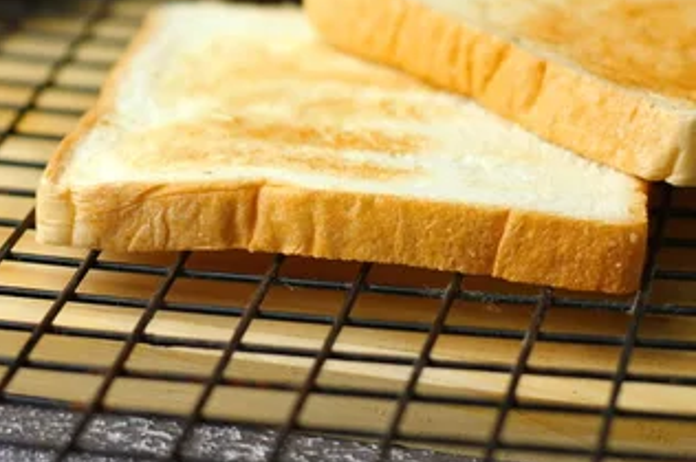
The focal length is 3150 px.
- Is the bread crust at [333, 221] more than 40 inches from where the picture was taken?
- No
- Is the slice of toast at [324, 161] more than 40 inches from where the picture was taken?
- No
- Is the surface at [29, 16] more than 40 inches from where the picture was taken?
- No
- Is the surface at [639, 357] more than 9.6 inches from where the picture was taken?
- Yes
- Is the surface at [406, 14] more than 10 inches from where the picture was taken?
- Yes
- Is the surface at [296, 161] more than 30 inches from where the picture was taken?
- No
